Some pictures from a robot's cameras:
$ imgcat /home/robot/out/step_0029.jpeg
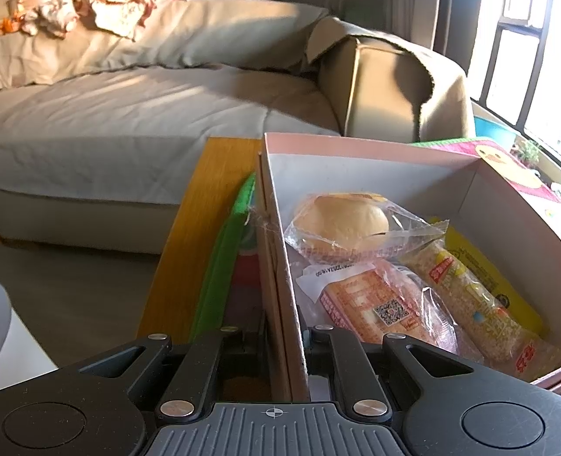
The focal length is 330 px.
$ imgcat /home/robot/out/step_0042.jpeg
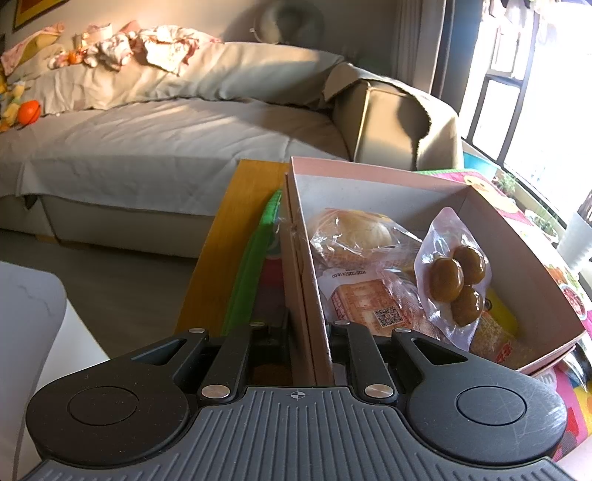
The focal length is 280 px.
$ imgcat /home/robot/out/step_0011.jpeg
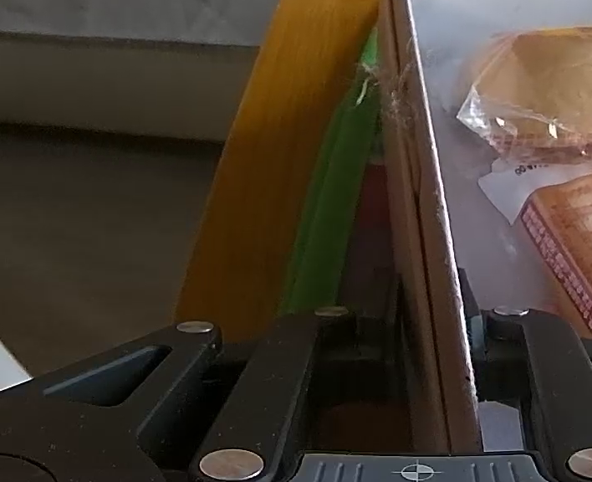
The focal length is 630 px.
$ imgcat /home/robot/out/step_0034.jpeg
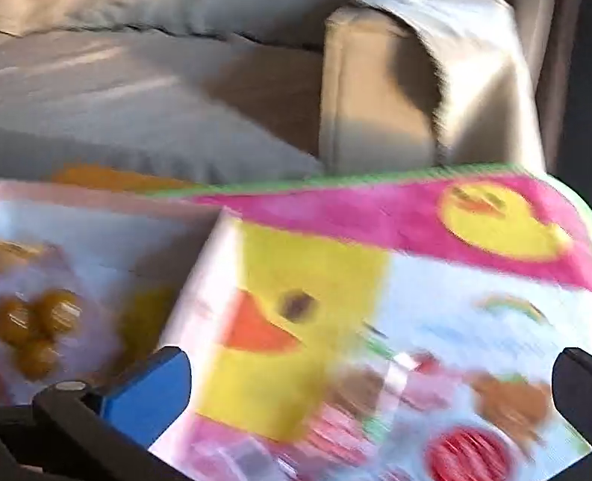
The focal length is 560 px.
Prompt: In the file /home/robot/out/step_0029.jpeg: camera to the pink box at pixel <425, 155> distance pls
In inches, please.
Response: It's about 9.3 inches away.

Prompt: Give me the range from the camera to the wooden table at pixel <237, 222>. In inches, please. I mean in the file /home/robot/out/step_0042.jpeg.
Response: 10.6 inches, roughly.

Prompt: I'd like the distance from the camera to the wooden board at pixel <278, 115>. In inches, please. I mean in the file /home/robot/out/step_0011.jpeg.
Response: Somewhere near 9.9 inches.

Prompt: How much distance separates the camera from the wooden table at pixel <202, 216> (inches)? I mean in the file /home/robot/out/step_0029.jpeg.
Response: That's 10.6 inches.

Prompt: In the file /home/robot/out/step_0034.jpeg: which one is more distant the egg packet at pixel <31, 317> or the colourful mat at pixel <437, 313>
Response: The colourful mat is more distant.

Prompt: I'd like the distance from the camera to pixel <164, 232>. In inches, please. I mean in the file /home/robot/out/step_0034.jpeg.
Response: Roughly 15.1 inches.

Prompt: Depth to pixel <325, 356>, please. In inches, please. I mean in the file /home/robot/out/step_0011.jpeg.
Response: 3.8 inches.

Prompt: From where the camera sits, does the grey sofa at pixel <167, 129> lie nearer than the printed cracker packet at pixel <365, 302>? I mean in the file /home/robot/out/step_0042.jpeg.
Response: Nope

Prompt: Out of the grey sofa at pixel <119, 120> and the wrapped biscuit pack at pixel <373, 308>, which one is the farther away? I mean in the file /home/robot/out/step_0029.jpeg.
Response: The grey sofa is further.

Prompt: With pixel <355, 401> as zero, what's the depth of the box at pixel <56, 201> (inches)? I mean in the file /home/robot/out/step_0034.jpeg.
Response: 2.7 inches farther.

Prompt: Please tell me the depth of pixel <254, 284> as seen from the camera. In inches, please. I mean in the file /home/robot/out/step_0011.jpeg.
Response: It's about 7.9 inches away.

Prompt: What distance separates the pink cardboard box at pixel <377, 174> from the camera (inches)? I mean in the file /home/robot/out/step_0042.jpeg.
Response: Close to 8.8 inches.

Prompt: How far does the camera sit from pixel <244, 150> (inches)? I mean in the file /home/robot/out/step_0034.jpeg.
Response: I'd say 32.4 inches.

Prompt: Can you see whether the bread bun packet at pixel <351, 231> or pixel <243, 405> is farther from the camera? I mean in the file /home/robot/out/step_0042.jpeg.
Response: Probably the bread bun packet at pixel <351, 231>.

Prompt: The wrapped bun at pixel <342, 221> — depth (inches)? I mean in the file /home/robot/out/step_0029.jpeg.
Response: Its depth is about 7.1 inches.

